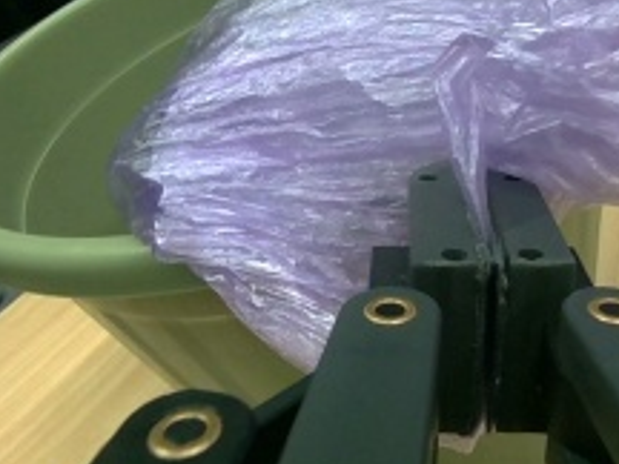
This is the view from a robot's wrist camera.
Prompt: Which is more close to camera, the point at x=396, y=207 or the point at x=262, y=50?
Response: The point at x=396, y=207.

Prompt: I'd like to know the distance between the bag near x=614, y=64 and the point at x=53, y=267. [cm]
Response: 10.4 cm.

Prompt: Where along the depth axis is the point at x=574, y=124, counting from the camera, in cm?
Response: 9.9 cm.

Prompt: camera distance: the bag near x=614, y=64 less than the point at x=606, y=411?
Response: Nope.

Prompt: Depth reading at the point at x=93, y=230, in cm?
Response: 24.1 cm.

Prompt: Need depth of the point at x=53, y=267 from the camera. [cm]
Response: 11.7 cm.

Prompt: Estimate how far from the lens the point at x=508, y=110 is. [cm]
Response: 10.3 cm.

